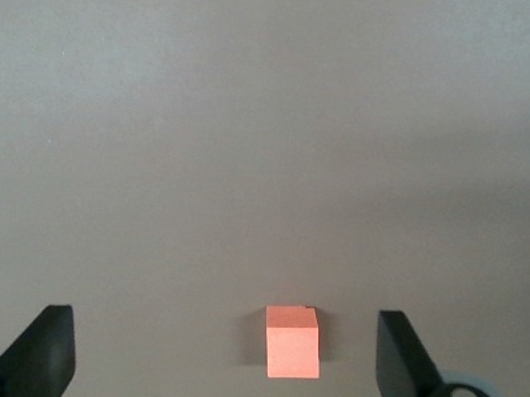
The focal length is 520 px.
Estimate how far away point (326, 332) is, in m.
0.652
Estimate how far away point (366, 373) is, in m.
0.658
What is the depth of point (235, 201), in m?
0.634
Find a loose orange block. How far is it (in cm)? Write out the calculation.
Location: (294, 343)
Edge pixels: (292, 305), (292, 377)
Span in the image = 377 − 305 = 72 px
Physical span ≈ 8.2 cm
Depth = focal length × physical span / span in the image = 520 × 8.2 / 72 = 59.2 cm
